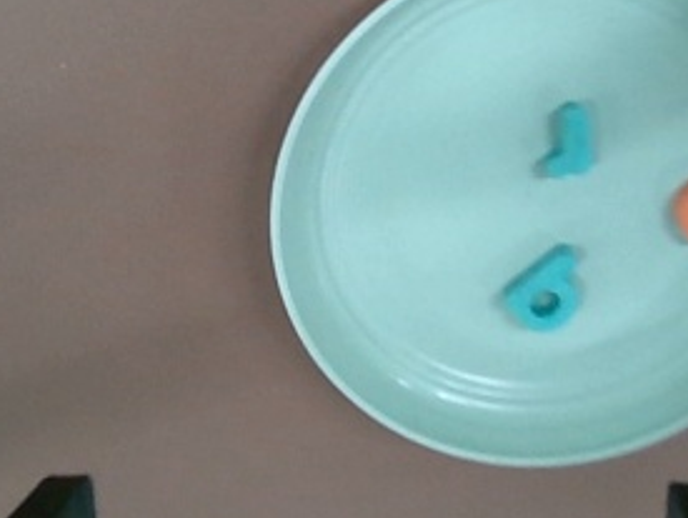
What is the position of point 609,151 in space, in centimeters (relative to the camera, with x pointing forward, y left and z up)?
(33.5, -9.4, 3.8)

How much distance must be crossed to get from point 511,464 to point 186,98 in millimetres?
180

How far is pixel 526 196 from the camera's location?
0.344 meters

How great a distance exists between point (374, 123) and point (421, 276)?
6.2 centimetres

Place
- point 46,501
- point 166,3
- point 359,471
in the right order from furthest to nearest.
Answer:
1. point 359,471
2. point 166,3
3. point 46,501

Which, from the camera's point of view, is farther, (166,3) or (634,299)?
(634,299)

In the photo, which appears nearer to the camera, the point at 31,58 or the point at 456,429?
the point at 31,58

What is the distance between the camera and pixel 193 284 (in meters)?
0.370

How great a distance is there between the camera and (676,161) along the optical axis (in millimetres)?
336

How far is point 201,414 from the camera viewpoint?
0.396m

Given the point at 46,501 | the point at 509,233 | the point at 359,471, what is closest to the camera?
the point at 46,501

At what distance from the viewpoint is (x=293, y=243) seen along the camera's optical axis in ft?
1.105

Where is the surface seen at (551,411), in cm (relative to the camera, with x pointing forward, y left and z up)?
(37.6, -8.1, -5.9)

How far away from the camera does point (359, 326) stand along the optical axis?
0.360m

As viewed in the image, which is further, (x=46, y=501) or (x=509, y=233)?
(x=509, y=233)

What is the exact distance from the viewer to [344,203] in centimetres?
34.1

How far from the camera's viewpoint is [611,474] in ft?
1.330

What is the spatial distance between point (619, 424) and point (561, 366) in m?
0.031

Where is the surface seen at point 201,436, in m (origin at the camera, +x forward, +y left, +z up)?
(0.401, 0.055, -0.069)

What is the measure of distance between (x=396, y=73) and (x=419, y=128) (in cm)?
2.2

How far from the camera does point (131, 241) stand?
1.191ft

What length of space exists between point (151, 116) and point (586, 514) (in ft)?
0.797

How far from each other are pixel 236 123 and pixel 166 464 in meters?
0.148
